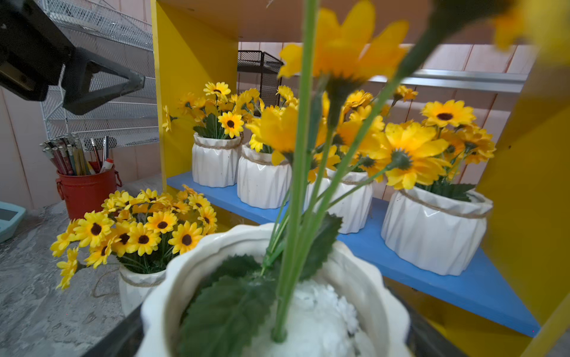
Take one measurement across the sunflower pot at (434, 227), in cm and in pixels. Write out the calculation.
Real size ≈ 8.2 cm
Edges: (421, 268), (443, 196)
Apparent size = √((443 − 421)² + (268 − 196)²) = 75 px
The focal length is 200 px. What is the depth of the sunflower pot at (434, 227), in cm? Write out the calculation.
Depth = focal length × real size / apparent size = 200 × 8.2 / 75 = 21.9 cm
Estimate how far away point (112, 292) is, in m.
0.313
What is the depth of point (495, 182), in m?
0.293
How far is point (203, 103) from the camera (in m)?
0.369
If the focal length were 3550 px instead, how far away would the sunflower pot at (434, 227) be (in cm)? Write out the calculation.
Depth = focal length × real size / apparent size = 3550 × 8.2 / 75 = 388.1 cm
